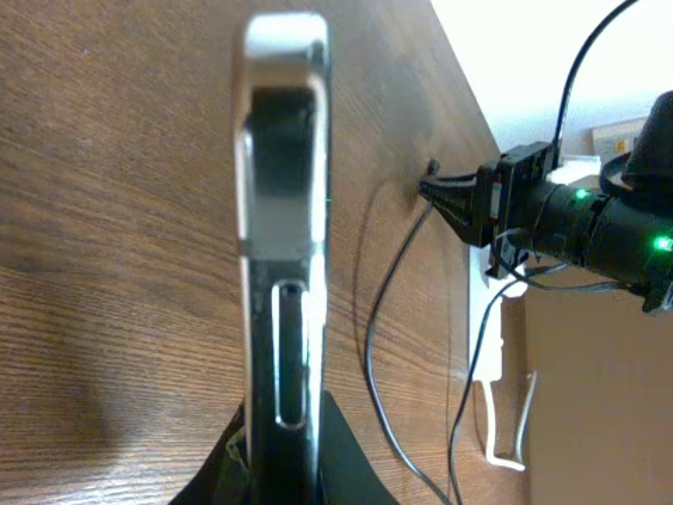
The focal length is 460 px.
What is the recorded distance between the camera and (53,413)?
14.1 cm

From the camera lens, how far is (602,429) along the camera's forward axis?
0.786 metres

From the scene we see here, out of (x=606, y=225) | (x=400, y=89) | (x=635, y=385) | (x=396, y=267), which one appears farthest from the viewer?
(x=635, y=385)

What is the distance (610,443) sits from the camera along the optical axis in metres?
0.774

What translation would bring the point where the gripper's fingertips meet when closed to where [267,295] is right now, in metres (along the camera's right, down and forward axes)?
(0.000, -0.029, -0.038)

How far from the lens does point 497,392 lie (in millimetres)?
652

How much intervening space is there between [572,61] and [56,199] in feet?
2.257

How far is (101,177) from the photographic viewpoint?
0.539 ft

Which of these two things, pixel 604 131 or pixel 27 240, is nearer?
pixel 27 240

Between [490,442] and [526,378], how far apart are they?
1.050 feet

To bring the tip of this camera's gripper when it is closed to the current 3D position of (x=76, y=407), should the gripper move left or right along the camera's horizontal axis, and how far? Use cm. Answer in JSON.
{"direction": "left", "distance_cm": 8.0}

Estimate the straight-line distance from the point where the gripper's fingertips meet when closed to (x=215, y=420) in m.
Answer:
0.123

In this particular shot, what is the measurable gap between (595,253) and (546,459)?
631mm

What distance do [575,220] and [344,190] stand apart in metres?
0.171

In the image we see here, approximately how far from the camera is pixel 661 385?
2.489 feet

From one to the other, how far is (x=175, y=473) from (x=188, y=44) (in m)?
0.191

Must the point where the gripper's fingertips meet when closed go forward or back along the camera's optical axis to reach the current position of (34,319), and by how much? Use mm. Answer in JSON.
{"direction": "forward", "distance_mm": 44}

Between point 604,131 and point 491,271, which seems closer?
point 491,271

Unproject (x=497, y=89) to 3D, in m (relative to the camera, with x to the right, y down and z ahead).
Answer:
(0.239, -0.246, 0.704)

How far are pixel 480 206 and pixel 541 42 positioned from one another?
362mm

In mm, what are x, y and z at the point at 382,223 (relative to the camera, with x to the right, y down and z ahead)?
(36, -24, 377)

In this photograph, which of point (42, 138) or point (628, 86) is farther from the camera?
point (628, 86)

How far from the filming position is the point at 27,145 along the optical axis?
5.58 inches

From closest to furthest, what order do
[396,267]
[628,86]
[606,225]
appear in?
[606,225]
[396,267]
[628,86]

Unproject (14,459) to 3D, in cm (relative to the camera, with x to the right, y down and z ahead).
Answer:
(-9.8, 6.3, 13.0)

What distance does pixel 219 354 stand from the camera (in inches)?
8.17

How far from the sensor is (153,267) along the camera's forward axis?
0.180m
